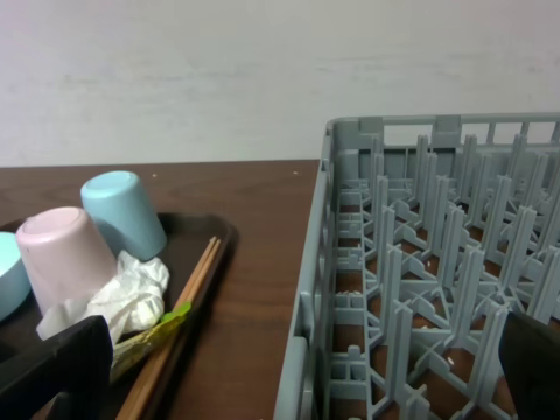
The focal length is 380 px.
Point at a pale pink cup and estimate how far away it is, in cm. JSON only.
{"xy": [67, 254], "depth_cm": 30.7}
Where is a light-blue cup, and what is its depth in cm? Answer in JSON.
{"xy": [116, 200], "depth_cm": 36.7}
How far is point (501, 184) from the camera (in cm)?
34.5
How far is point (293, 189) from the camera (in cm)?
52.8
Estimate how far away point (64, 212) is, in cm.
33.1
